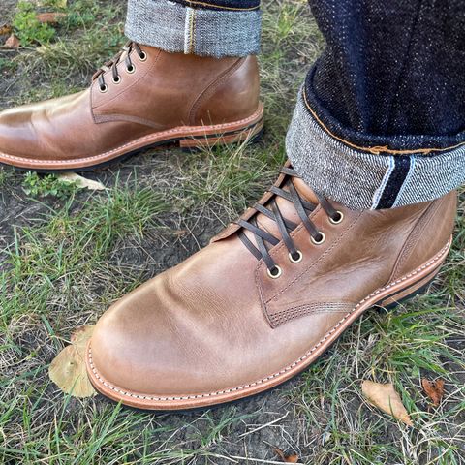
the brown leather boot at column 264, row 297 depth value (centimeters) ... 51.0
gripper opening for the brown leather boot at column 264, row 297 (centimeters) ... 10.4
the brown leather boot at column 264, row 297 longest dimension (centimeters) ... 26.5
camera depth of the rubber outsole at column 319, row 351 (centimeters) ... 52.3
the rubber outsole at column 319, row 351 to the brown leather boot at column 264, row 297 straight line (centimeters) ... 5.4
